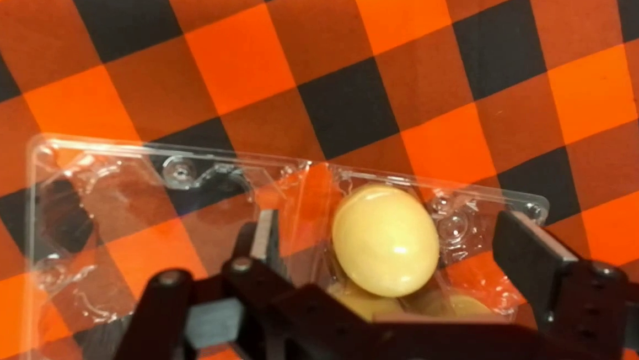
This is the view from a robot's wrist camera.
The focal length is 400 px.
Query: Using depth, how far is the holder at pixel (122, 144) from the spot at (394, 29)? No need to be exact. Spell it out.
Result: Six inches
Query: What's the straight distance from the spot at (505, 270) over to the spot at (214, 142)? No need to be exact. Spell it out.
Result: Six inches
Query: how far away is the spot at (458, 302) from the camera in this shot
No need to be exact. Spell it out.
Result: Eight inches
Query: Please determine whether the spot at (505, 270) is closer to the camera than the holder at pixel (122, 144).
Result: Yes
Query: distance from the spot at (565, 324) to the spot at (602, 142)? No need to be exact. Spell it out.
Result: Seven inches
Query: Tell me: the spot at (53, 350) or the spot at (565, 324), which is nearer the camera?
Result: The spot at (565, 324)
